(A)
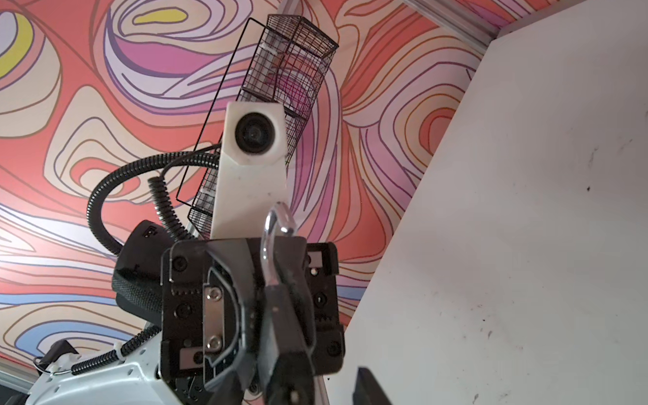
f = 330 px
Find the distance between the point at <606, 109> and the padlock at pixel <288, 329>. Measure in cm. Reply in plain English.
Straight-line distance, the point at <606, 109> to the padlock at pixel <288, 329>: 42.9 centimeters.

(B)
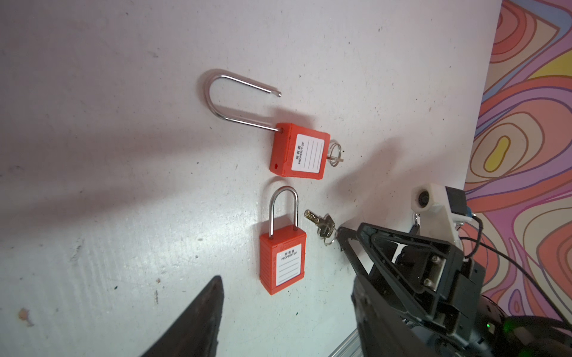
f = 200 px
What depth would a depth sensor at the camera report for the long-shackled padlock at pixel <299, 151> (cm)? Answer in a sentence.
The long-shackled padlock at pixel <299, 151> is at a depth of 15.8 centimeters.

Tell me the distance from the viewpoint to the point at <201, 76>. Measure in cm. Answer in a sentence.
From the lens, the point at <201, 76> is about 12.6 centimeters away.

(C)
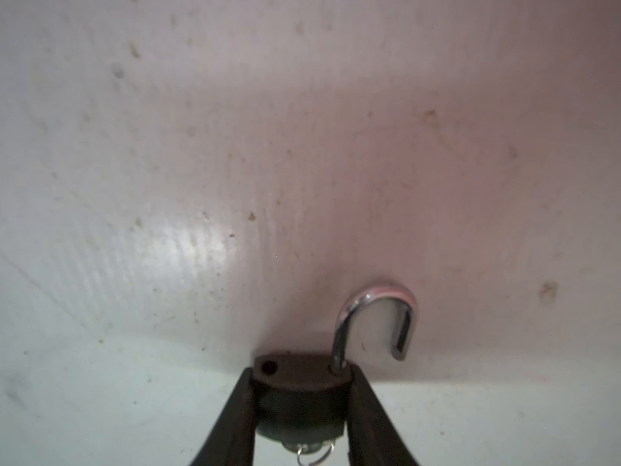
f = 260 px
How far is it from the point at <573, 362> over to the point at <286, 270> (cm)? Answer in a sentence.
A straight line from the point at <573, 362> to the point at <286, 270> would be 10.5 centimeters long.

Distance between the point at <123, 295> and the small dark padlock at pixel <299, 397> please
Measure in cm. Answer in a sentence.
As the crow flies, the point at <123, 295> to the small dark padlock at pixel <299, 397> is 6.6 centimeters.

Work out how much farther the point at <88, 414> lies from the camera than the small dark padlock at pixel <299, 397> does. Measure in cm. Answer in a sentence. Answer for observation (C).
The depth of the point at <88, 414> minus the depth of the small dark padlock at pixel <299, 397> comes out to 2.9 centimeters.

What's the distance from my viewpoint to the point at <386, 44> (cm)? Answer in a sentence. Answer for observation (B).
Measured from the camera, the point at <386, 44> is 23.2 centimeters away.

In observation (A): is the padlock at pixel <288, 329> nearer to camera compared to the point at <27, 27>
yes

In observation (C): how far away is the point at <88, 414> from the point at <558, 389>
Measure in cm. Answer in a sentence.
A string stretched from the point at <558, 389> to the point at <88, 414> would measure 19.0 centimeters.

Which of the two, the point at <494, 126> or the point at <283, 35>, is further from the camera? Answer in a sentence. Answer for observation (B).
Of the point at <494, 126> and the point at <283, 35>, the camera is farther from the point at <494, 126>.

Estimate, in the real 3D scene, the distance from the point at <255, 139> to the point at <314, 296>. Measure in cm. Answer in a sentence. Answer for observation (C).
Measured in 3D, the distance from the point at <255, 139> to the point at <314, 296> is 4.8 centimeters.

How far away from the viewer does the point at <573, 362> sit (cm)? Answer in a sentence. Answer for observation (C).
The camera's distance to the point at <573, 362> comes out to 9.6 centimeters.

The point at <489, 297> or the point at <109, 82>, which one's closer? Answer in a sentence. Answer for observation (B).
In the comparison between the point at <109, 82> and the point at <489, 297>, the closer to the camera is the point at <109, 82>.

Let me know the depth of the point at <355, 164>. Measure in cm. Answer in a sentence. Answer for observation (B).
Seen from the camera, the point at <355, 164> lies at a depth of 24.0 centimeters.

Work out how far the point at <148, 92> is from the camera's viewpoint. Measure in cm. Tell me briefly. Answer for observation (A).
The point at <148, 92> sits 60.5 centimeters from the camera.

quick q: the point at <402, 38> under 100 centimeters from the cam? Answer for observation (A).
yes

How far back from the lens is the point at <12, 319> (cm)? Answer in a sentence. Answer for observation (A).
Measured from the camera, the point at <12, 319> is 62.9 centimeters away.

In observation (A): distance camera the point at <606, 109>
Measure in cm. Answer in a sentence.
From the lens, the point at <606, 109> is about 37.0 centimeters away.

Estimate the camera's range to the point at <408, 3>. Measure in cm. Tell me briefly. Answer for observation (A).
The depth of the point at <408, 3> is 66.4 centimeters.

